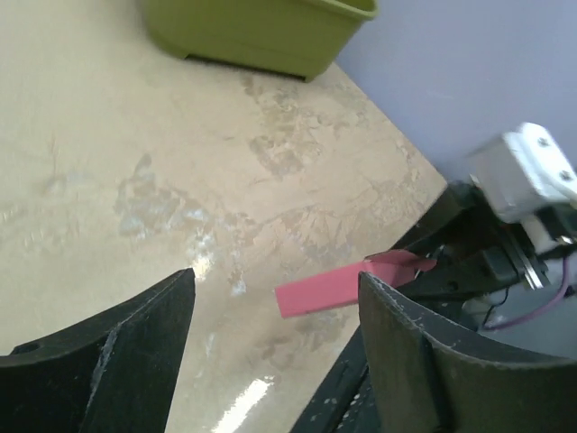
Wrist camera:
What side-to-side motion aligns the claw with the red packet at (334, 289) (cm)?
Just about 3.8 cm to the right.
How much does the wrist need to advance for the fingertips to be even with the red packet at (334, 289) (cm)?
Around 5.4 cm to go.
